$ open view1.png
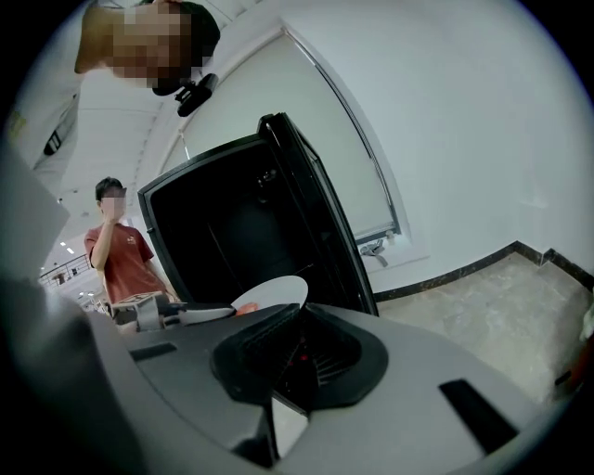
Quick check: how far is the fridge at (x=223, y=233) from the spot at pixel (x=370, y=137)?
980 millimetres
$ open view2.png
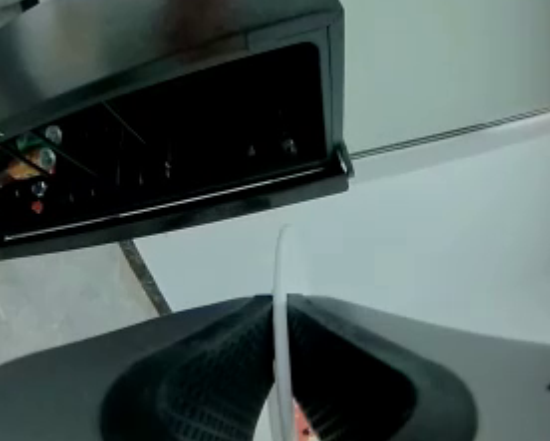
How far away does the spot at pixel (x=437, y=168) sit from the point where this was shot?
1167 millimetres
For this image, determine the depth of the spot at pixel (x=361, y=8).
982 millimetres
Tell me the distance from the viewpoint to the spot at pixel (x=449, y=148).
1230 millimetres
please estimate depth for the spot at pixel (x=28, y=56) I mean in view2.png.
345 millimetres
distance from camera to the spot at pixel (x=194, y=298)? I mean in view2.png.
1542 millimetres
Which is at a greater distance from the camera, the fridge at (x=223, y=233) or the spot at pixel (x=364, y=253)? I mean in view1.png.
The spot at pixel (x=364, y=253)
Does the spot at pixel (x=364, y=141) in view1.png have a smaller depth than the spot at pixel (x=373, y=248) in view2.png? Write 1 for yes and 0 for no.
1
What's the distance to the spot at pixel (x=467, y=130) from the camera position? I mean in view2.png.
1282 millimetres
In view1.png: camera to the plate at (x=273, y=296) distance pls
208 millimetres
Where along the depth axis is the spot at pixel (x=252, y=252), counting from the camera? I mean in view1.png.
574 millimetres
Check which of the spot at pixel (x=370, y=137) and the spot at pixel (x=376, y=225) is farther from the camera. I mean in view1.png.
The spot at pixel (x=376, y=225)
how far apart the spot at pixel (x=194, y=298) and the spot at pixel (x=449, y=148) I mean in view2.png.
1437 millimetres
